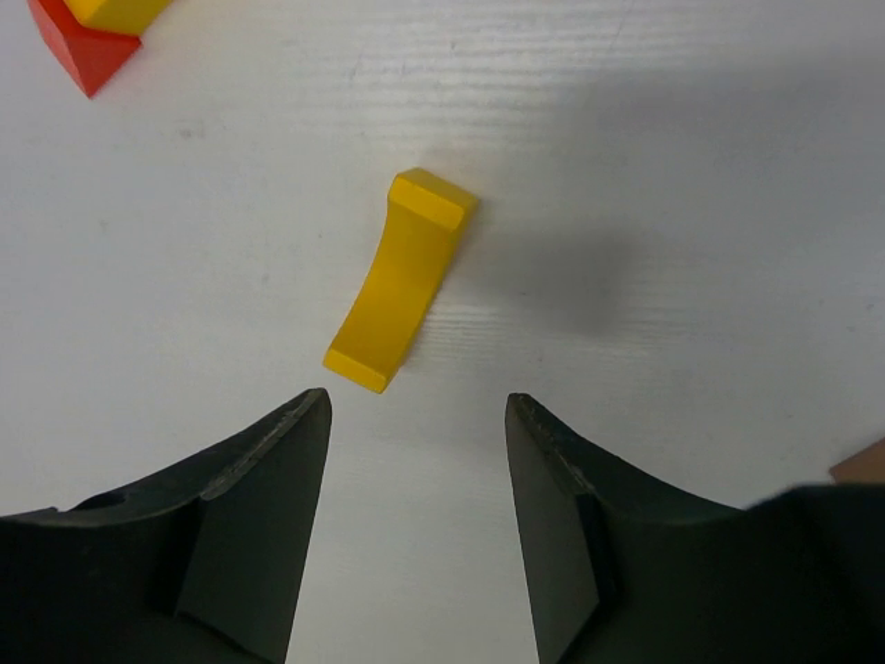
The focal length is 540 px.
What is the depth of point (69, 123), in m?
0.211
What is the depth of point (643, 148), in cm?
16.8
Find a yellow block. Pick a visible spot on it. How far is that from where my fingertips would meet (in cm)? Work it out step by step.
Where the fingertips would meet: pixel (416, 402), depth ≈ 14.9 cm
Yellow block: pixel (429, 210), depth ≈ 17.3 cm
Ahead = object depth - fingertip depth = 17.3 - 14.9 = 2.4 cm
Right of the fingertips ≈ 0.3 cm
Down from the fingertips ≈ -5.8 cm
Total distance = √(ahead² + right² + down²) = √(2.4² + 0.3² + (-5.8)²) = 6.3 cm
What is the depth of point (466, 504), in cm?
23.8
